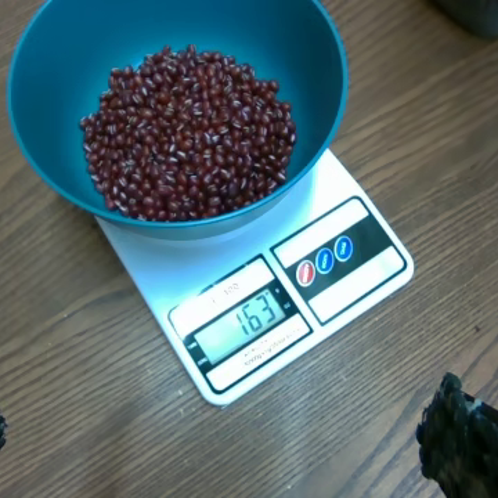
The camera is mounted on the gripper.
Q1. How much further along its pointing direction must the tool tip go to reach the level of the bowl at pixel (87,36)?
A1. 0.220 meters.

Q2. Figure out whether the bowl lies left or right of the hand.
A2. Left.

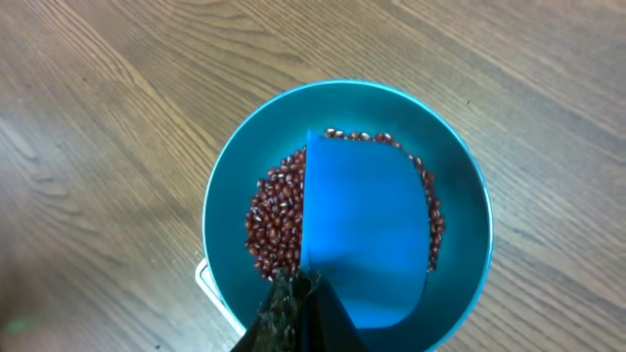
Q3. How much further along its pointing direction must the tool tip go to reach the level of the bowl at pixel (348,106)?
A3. 0.137 meters.

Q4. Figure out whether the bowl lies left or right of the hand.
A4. Right.

